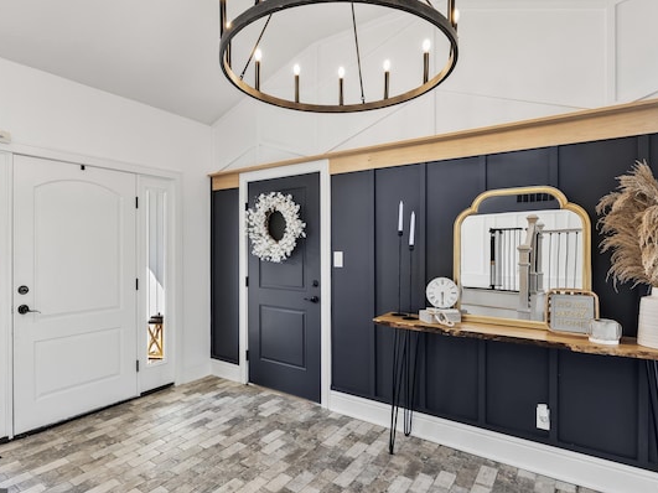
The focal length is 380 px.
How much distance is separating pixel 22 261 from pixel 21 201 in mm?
468

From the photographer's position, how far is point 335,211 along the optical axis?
134 inches

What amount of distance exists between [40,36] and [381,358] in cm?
352

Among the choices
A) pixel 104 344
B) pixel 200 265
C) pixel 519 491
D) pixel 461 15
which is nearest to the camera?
pixel 519 491

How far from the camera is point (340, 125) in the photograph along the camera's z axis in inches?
131

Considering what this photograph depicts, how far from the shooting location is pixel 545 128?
2521 mm

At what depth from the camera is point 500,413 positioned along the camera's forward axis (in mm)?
2668

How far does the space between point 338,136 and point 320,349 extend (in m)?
1.91

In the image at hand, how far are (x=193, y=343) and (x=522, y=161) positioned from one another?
355 cm

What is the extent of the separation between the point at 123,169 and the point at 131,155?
0.58ft

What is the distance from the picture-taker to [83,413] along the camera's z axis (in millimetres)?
3217

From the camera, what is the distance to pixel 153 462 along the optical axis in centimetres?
253

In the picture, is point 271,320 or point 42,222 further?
point 271,320

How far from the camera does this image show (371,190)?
3.21 m

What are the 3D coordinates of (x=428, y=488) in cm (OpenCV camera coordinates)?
(60, 147, 231)

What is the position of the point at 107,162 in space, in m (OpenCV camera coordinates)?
(-1.99, -0.75, 3.39)

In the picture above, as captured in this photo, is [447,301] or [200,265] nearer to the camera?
[447,301]

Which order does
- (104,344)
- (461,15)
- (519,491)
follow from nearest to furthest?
(519,491) < (461,15) < (104,344)

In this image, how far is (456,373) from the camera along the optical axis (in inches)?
112

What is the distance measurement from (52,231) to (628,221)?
156 inches

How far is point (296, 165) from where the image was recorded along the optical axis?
362 cm

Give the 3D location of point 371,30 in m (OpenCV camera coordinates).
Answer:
(0.34, -1.79, 3.21)
